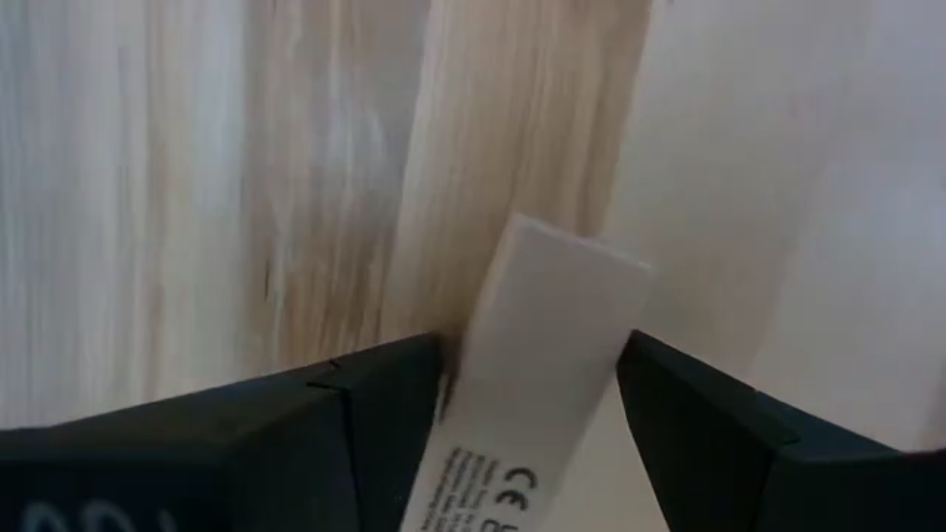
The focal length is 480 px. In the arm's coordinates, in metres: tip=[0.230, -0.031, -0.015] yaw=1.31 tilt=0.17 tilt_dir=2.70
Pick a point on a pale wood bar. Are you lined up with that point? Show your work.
Pale wood bar: at (540, 368)
Spot straight below the gripper: (522, 353)
Gap right in the picture ≈ 0.001 m
Gap up in the picture ≈ 0.002 m
Picture right, in the arm's axes = (cos(yaw), sin(yaw)) = (cos(1.31), sin(1.31)) = (0.258, 0.966)
Picture up, in the arm's axes = (-sin(yaw), cos(yaw)) = (-0.966, 0.258)
Move = gap right × picture right + gap up × picture up = 0.001 × (0.258, 0.966) + 0.002 × (-0.966, 0.258) = (-0.002, 0.001) m
Goal = tip + move = (0.230, -0.031) + (-0.002, 0.001) = (0.228, -0.030) m
Distance to move = √((-0.002)² + 0.001²) = 0.002 m
Lined up (within 0.02 m)? 0.002 < 0.02, so yes
